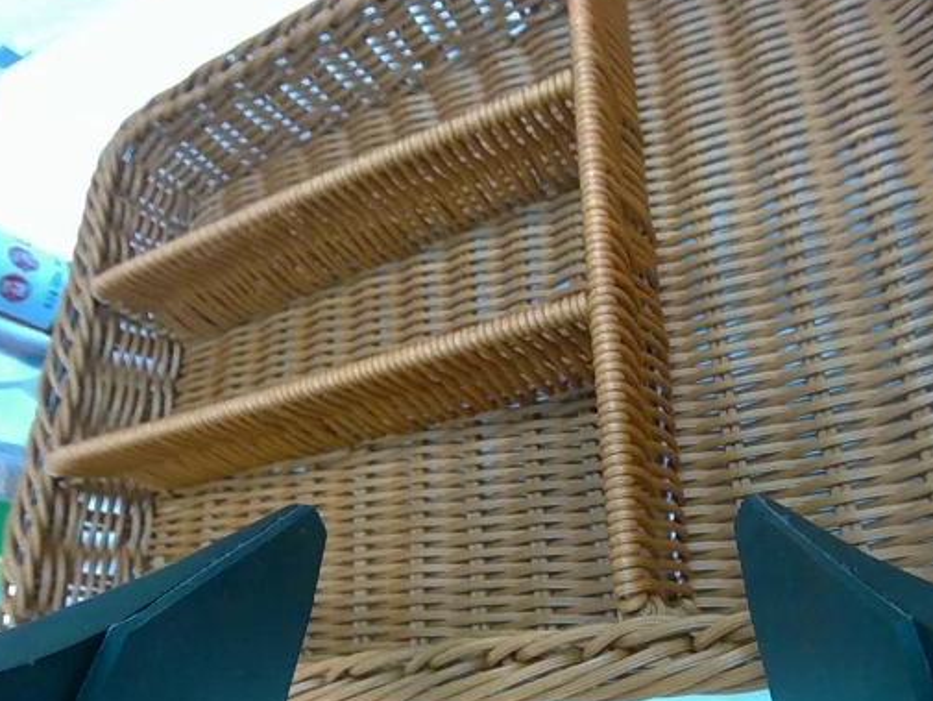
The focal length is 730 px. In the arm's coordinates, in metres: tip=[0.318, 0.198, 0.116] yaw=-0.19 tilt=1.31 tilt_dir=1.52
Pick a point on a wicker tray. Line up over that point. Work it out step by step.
Wicker tray: at (887, 319)
Where the gripper would land: (595, 548)
Error right in the picture ≈ 0.073 m
Error up in the picture ≈ 0.069 m
Picture right, in the arm's axes = (cos(yaw), sin(yaw)) = (cos(-0.19), sin(-0.19)) = (0.982, -0.189)
Picture up, in the arm's axes = (-sin(yaw), cos(yaw)) = (0.189, 0.982)
Move = error right * picture right + error up * picture up = 0.073 * (0.982, -0.189) + 0.069 * (0.189, 0.982) = (0.085, 0.054) m
Target = tip + move = (0.318, 0.198) + (0.085, 0.054) = (0.403, 0.252) m
Length of the move = sqrt(0.085^2 + 0.054^2) = 0.101 m
Already lined up (within 0.02 m)? 0.101 >= 0.02, so no
